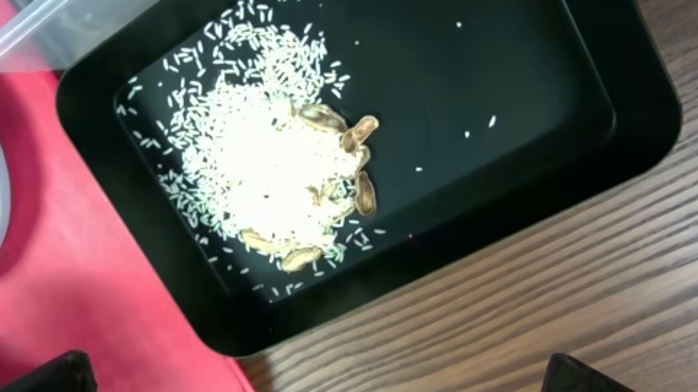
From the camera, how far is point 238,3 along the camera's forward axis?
258 mm

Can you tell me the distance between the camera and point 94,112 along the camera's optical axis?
26.1 centimetres

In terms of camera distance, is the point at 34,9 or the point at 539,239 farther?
the point at 539,239

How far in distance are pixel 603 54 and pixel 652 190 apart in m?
0.081

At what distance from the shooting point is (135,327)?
1.015 ft

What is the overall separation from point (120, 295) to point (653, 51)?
0.327 metres

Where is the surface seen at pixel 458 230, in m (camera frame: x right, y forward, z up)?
(0.061, 0.270, -0.020)

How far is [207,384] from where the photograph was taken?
0.314 metres

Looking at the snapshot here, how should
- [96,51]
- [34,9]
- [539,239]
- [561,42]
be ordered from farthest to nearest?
[539,239] > [561,42] > [96,51] > [34,9]

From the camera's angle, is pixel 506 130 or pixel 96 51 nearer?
pixel 96 51

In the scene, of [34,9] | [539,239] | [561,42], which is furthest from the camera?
[539,239]

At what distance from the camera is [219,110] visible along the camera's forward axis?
0.888 feet

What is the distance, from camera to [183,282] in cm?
27.1

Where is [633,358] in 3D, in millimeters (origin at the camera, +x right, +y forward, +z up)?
(169, 288, -97)

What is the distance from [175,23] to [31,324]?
0.783 ft

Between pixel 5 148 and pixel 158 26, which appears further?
pixel 5 148

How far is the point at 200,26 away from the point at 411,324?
0.712ft

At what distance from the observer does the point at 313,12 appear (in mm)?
256

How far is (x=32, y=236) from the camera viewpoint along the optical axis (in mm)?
301

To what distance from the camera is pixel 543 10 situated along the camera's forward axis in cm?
24.9

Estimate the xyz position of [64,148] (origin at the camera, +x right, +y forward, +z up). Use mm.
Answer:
(-181, 285, 30)

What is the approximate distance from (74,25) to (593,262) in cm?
29.2

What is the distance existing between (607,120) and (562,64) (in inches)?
1.53
